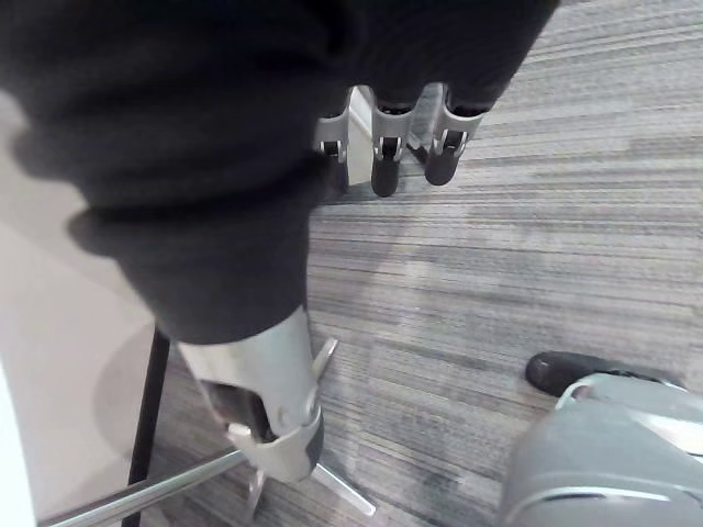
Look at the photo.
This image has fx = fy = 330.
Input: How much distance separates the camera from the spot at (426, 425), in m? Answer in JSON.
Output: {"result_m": 0.623}
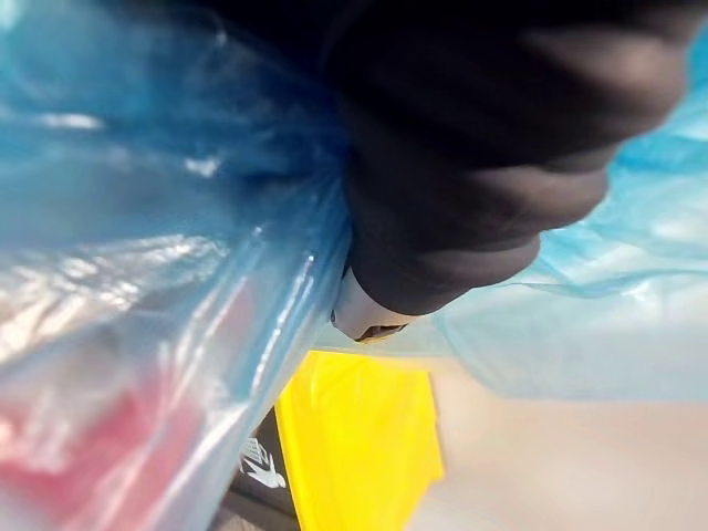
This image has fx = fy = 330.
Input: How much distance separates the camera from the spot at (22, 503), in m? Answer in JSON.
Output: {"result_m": 0.073}
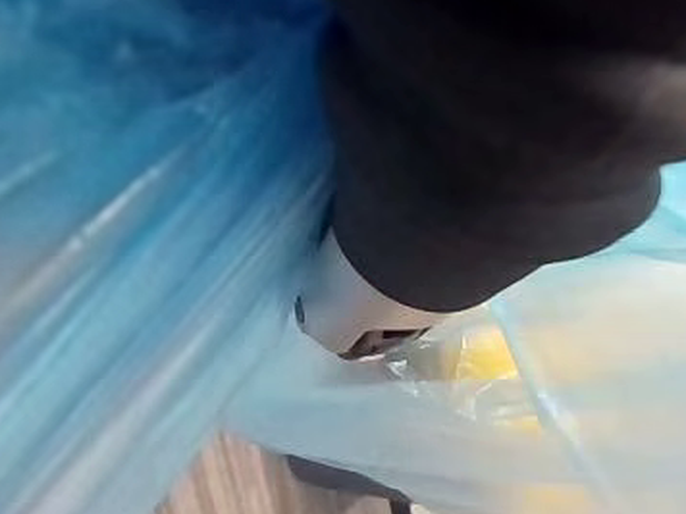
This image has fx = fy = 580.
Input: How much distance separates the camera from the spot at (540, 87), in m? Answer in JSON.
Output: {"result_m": 0.064}
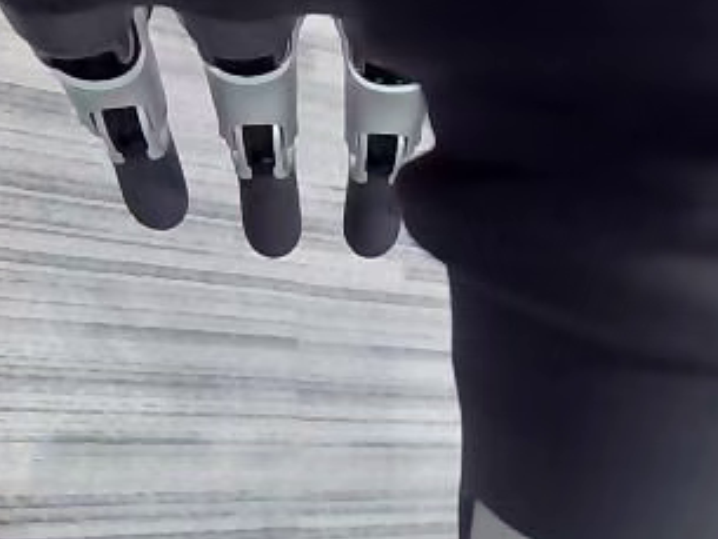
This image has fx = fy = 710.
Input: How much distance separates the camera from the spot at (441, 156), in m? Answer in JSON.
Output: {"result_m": 0.069}
